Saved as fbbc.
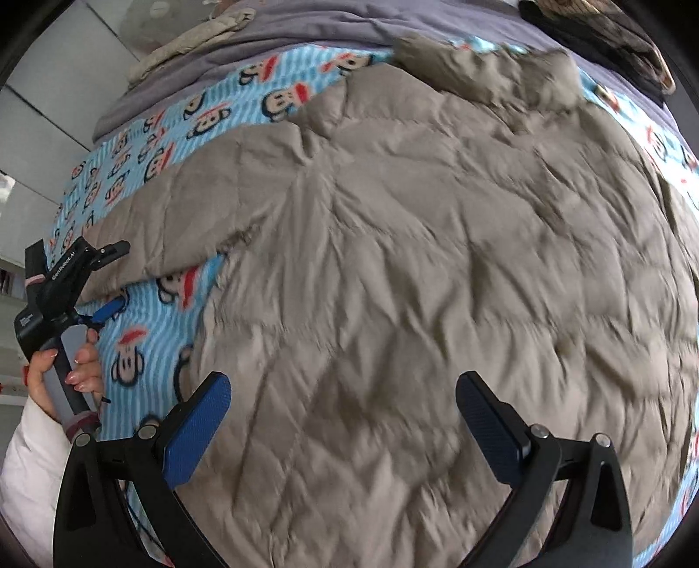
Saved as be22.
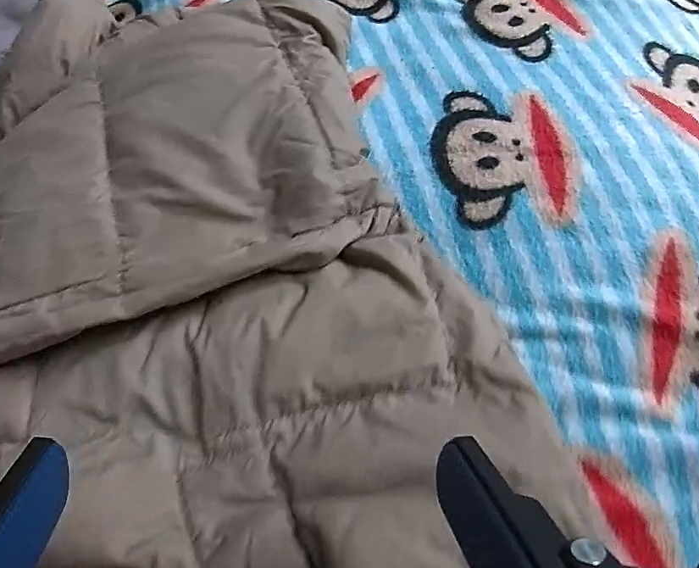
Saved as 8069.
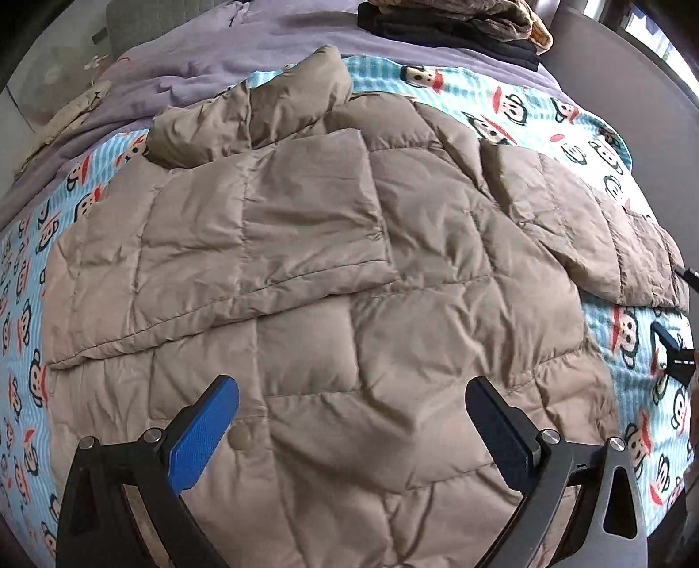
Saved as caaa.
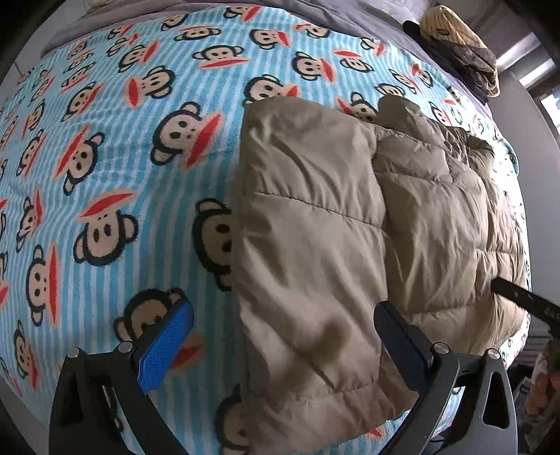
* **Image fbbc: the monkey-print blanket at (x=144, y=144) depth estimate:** 13.5 inches
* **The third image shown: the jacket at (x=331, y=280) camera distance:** 6.4 inches
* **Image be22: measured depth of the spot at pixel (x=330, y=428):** 7.3 inches
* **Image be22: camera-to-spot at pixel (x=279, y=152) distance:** 9.2 inches
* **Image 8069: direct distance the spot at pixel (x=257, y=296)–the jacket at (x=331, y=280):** 1.8 inches
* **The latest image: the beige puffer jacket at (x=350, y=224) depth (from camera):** 5.0 inches
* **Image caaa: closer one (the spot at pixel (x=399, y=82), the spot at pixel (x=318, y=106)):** The spot at pixel (x=318, y=106)
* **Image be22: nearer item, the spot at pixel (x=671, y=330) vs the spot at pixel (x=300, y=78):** The spot at pixel (x=671, y=330)
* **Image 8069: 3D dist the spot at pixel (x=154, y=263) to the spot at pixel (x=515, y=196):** 11.6 inches
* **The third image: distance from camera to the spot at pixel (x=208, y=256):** 6.6 inches
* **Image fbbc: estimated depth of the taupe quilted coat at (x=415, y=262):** 6.9 inches
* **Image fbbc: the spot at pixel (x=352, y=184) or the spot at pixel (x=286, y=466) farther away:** The spot at pixel (x=352, y=184)
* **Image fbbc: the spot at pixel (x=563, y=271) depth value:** 5.8 inches
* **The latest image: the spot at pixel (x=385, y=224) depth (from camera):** 5.9 inches
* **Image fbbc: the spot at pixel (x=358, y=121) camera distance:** 8.5 inches
